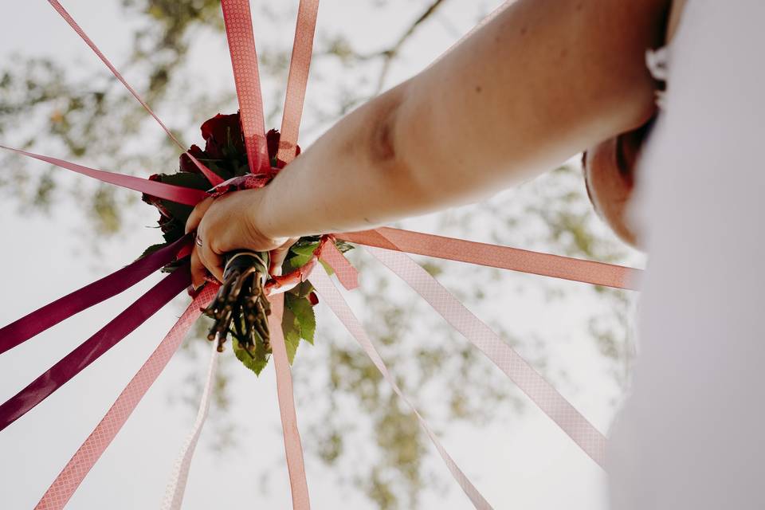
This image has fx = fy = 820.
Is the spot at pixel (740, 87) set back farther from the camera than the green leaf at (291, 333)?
No.
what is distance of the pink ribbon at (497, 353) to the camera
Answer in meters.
Somewhere near 0.836 meters.
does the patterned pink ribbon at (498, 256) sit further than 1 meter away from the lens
No.
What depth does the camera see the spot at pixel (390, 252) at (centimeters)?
Its depth is about 87.9 centimeters.
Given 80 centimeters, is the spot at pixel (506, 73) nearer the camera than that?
Yes.
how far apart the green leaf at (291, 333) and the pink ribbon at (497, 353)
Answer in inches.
About 8.7 inches, straight-line.
